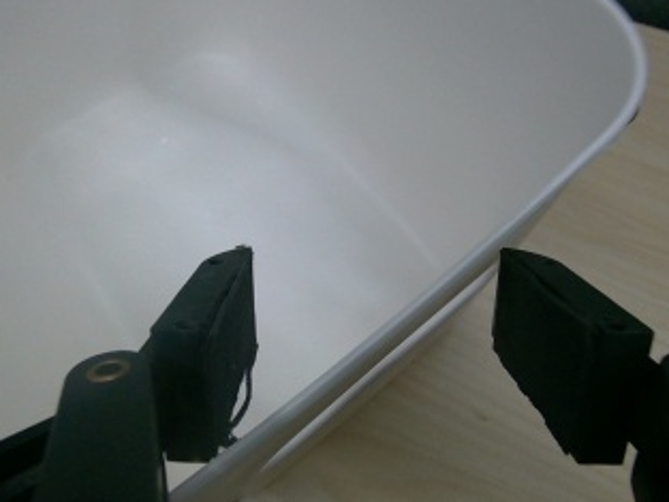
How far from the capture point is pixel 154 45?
0.272 meters

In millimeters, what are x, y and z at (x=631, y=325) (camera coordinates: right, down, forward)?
(44, 11, 68)

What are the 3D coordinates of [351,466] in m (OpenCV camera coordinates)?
(0.007, 0.094, 0.201)

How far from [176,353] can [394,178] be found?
0.188 meters

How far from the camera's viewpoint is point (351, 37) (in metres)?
0.229

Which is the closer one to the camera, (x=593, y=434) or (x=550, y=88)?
(x=593, y=434)

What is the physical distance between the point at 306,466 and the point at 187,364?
0.155 meters

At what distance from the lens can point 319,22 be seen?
0.791 feet

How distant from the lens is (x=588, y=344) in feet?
0.228

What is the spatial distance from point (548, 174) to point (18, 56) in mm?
265

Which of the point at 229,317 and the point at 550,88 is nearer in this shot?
the point at 229,317

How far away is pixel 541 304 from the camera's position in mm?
81

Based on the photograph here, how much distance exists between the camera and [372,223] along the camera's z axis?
0.241m

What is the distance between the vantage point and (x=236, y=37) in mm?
276

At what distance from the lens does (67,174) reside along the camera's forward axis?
10.51 inches

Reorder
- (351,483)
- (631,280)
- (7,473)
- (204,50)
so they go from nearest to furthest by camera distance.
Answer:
(7,473) → (351,483) → (631,280) → (204,50)

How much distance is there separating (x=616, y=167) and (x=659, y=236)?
0.151ft

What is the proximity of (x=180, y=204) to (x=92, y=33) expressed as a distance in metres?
0.108

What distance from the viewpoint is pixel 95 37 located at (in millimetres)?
258

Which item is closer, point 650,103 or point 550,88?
point 550,88

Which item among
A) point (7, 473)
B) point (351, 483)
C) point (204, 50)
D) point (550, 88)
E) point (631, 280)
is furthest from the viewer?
point (204, 50)

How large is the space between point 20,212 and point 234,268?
233 mm

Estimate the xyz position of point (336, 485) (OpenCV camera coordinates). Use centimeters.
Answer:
(0.1, 10.1, 19.8)
